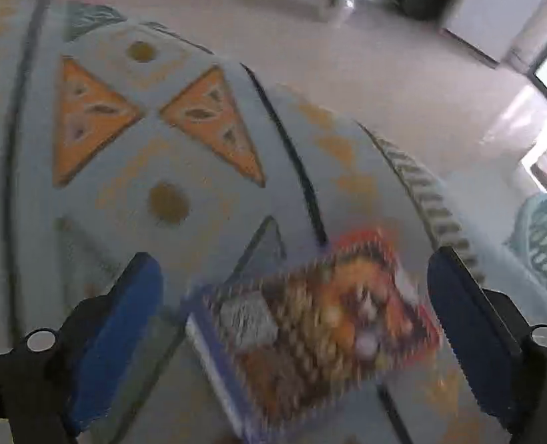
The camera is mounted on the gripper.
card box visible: yes
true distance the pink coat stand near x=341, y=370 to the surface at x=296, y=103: not in frame
